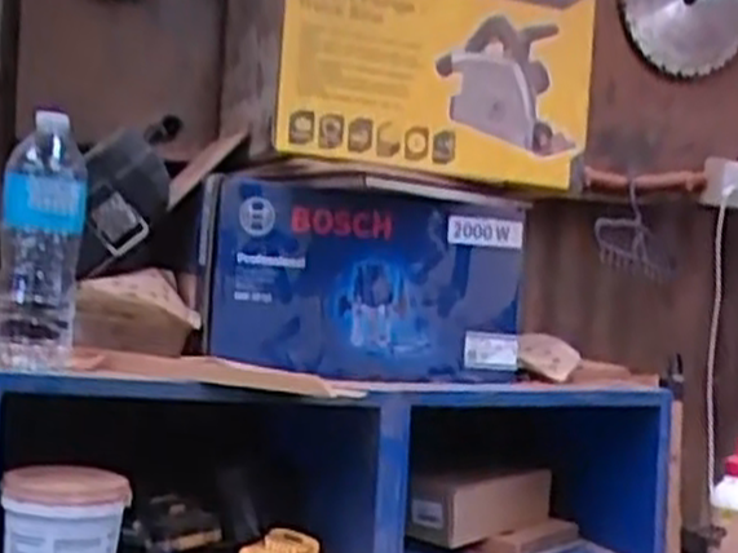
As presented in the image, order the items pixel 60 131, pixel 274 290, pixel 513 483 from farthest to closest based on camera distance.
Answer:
pixel 513 483, pixel 274 290, pixel 60 131

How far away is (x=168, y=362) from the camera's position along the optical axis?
1069mm

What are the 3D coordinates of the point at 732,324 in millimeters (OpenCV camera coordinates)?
(587, 78, 1681)

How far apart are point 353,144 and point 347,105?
0.052 meters

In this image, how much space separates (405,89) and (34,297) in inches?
18.44

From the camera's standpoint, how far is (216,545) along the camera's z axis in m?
1.176

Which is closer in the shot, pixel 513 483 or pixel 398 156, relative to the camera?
pixel 398 156

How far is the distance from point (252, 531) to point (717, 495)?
1.861 feet

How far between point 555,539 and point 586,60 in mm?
616

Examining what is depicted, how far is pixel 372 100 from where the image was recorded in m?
1.172

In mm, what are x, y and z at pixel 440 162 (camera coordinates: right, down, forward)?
(81, -130, 1177)

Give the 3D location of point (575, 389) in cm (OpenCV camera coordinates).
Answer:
(24.9, 13.6, 125.1)

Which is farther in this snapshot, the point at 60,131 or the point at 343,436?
the point at 343,436

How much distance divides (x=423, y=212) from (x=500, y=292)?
149mm

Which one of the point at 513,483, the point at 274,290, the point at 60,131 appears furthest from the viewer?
the point at 513,483

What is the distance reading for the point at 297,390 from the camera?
3.436 ft

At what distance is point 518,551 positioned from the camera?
1.312 m

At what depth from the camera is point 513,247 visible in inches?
48.88

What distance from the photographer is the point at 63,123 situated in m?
1.012

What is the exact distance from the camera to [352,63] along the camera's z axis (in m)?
1.150

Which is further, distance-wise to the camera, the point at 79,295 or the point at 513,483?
the point at 513,483

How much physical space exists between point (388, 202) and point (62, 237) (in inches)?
13.89

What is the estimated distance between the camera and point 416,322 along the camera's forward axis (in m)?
1.196
